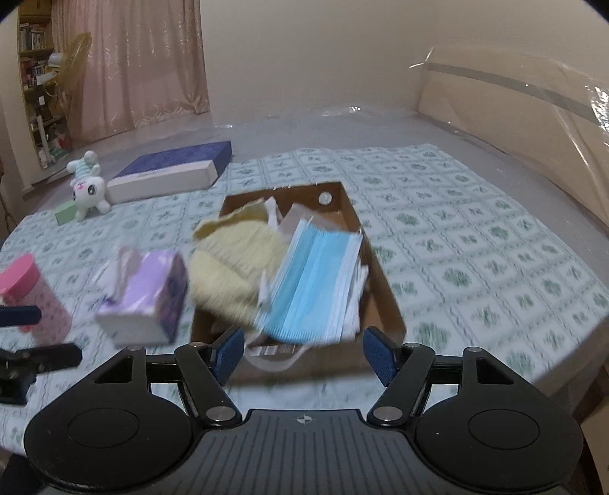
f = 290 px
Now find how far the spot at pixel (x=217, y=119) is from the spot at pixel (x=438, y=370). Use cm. 159.0
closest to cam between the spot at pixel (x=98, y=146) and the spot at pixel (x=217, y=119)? spot at pixel (x=217, y=119)
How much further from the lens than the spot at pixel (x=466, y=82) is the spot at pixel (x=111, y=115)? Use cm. 68.1
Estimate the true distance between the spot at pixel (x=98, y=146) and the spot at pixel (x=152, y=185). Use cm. 156.9
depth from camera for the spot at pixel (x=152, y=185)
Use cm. 67.7
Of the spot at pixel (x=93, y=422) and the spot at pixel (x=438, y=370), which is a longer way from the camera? spot at pixel (x=438, y=370)
